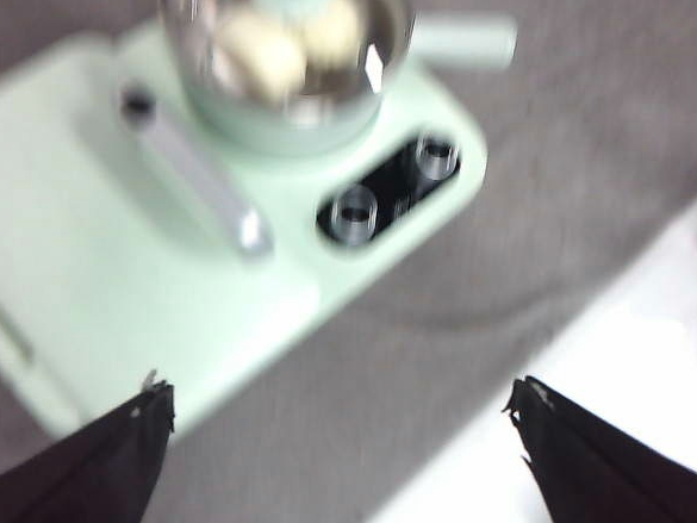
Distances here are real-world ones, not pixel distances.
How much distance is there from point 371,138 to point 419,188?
5.5 centimetres

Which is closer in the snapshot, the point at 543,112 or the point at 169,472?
the point at 169,472

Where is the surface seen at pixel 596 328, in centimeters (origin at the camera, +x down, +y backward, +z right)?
(5.8, -47.6, 21.7)

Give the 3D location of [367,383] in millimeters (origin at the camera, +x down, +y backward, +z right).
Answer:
(98, -436, 15)

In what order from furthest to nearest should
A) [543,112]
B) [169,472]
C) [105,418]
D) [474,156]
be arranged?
[543,112]
[474,156]
[169,472]
[105,418]

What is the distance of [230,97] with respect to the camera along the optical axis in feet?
1.047

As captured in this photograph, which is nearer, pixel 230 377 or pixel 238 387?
pixel 230 377

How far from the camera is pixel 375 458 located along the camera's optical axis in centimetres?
42.4

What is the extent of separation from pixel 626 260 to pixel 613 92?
0.552ft

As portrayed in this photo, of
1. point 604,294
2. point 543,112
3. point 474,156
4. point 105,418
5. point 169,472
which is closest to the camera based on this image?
point 105,418

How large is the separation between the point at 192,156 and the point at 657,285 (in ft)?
1.372

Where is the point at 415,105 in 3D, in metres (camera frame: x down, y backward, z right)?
(-0.124, -0.433, 0.053)

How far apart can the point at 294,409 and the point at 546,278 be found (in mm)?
246

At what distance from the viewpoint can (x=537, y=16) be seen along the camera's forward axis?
54.0 centimetres

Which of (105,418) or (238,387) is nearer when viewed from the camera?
(105,418)

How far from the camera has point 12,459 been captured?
15.20 inches

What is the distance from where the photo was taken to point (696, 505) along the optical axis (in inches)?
2.81

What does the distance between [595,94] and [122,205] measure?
0.443 meters

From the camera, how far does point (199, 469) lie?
0.403 metres

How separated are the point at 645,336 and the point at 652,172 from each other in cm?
15.9

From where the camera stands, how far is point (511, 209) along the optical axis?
489mm

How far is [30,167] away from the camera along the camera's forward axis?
0.344m

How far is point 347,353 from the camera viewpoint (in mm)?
438
